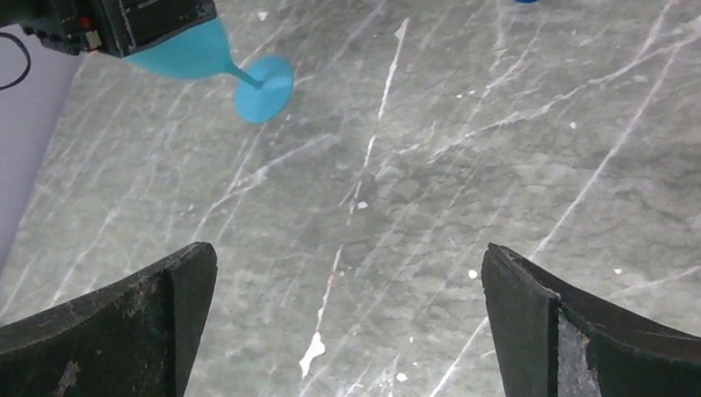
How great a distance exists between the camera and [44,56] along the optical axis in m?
0.696

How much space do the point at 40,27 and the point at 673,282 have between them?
0.418 meters

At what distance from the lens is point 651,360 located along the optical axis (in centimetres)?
6.1

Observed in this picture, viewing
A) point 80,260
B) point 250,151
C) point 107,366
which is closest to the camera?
point 107,366

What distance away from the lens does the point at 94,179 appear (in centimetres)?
63.3

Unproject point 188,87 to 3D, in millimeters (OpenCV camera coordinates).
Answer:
(-186, -128, 584)

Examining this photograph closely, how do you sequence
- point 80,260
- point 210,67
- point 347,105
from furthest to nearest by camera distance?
point 80,260 > point 347,105 > point 210,67

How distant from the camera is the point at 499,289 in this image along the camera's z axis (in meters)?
0.127

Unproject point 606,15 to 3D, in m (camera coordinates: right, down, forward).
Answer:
(0.191, -0.137, 0.366)

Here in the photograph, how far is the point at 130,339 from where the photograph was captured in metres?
0.100

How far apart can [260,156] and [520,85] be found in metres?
0.255

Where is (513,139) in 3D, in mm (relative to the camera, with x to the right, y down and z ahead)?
(125, -45, 380)

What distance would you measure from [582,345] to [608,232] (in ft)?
0.943

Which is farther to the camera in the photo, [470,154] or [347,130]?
[347,130]

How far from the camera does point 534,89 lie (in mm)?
381

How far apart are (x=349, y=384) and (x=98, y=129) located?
0.476 metres

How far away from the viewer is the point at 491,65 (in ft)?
1.323

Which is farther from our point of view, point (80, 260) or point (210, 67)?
point (80, 260)

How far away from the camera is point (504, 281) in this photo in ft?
0.405

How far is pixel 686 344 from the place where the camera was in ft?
0.238

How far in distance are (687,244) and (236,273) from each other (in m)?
0.369

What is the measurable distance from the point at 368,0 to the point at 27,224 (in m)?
0.543

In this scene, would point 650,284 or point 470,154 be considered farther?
point 470,154
